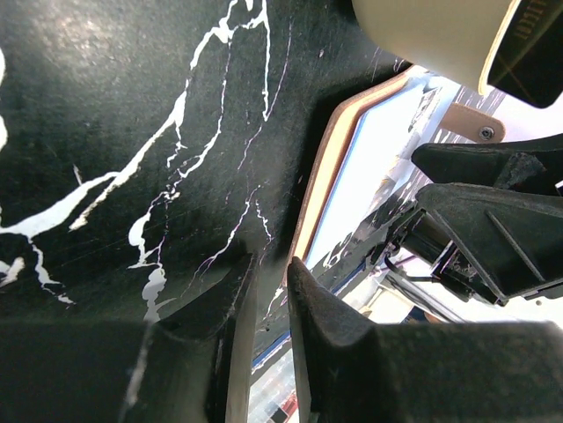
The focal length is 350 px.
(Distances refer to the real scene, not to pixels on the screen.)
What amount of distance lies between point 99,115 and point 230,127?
0.118ft

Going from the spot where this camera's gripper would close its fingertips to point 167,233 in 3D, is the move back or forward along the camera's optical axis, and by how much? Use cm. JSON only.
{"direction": "back", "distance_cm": 5.3}

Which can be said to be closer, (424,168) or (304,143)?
(304,143)

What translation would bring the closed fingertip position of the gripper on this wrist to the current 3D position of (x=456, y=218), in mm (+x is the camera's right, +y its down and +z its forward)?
(101, -17, 39)

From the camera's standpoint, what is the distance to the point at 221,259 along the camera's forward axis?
131 mm

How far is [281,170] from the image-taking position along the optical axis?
4.96 inches

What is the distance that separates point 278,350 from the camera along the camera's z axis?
31.1 centimetres

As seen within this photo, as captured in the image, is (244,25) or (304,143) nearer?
(244,25)

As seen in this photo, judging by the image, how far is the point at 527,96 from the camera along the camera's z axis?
8.5 cm

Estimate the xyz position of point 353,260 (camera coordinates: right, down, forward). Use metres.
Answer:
(0.082, 0.049, 0.365)

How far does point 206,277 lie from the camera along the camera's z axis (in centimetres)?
12.9

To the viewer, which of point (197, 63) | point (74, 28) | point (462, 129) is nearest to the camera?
point (74, 28)

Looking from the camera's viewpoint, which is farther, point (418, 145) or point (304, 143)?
point (418, 145)

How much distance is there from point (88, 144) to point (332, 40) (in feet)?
0.251

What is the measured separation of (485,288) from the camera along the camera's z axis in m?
0.432

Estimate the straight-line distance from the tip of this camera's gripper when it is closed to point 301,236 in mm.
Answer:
17

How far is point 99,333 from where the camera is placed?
1.30 inches

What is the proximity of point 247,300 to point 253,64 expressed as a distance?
62mm

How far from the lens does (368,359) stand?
32 mm

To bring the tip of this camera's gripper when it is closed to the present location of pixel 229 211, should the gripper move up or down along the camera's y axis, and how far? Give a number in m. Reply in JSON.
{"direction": "up", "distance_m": 0.020}

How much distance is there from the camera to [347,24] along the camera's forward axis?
0.344 ft

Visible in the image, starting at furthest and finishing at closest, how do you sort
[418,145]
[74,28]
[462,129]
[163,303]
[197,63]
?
[462,129], [418,145], [163,303], [197,63], [74,28]

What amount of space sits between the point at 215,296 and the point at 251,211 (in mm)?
42

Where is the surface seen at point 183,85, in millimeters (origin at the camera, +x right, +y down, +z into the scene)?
(-19, -27, 72)

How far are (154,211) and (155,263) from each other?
0.067 ft

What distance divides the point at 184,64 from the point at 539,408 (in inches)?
2.91

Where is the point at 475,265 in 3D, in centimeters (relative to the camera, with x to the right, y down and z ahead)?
(11.3, 2.9, 19.2)
